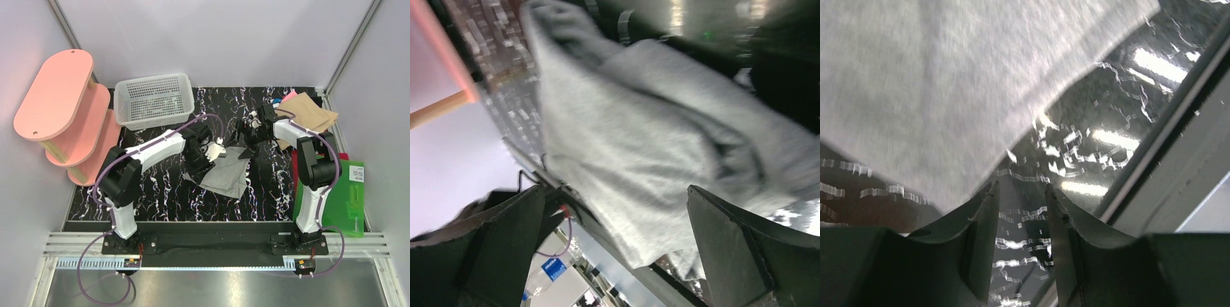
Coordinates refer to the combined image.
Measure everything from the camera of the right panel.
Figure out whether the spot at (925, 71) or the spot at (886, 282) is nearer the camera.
spot at (886, 282)
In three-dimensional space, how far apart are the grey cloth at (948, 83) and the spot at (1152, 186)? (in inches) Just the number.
9.9
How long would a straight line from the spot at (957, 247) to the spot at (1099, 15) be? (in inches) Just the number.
5.1
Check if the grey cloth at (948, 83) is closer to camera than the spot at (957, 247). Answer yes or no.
No
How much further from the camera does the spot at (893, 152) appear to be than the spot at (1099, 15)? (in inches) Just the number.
1.0
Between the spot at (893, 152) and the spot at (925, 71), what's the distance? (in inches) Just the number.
2.1
